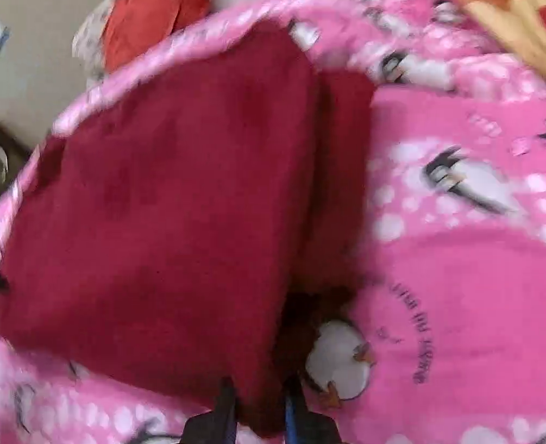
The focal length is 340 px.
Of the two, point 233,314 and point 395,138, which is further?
point 395,138

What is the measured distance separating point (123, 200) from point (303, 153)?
0.126m

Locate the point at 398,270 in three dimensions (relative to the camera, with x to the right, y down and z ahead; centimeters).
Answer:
(4.9, 1.7, 12.4)

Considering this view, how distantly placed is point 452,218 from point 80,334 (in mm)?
211

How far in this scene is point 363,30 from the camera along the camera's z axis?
0.781ft

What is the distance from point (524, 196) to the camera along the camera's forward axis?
0.467ft

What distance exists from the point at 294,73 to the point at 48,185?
0.904 feet

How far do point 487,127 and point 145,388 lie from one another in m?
0.255

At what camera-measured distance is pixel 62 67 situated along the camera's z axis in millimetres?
1249

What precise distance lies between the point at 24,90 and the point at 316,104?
1842 millimetres

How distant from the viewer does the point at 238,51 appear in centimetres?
22.7

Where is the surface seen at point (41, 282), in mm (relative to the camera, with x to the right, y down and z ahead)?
(-183, 38, 217)

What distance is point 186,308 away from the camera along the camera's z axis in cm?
14.5

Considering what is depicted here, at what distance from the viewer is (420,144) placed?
0.542ft

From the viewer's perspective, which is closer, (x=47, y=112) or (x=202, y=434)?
(x=202, y=434)

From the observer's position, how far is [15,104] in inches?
53.39

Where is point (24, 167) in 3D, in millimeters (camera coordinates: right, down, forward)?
(-1480, -437, 1633)

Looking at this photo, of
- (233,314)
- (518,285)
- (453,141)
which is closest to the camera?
(518,285)

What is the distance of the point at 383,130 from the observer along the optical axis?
183 millimetres

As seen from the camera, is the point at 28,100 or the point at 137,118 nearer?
the point at 137,118

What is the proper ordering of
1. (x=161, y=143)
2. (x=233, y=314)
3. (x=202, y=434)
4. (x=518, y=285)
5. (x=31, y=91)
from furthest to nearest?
(x=31, y=91) > (x=161, y=143) > (x=233, y=314) > (x=518, y=285) > (x=202, y=434)

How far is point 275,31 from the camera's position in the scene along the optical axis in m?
0.221

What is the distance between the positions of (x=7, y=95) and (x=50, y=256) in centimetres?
180.1
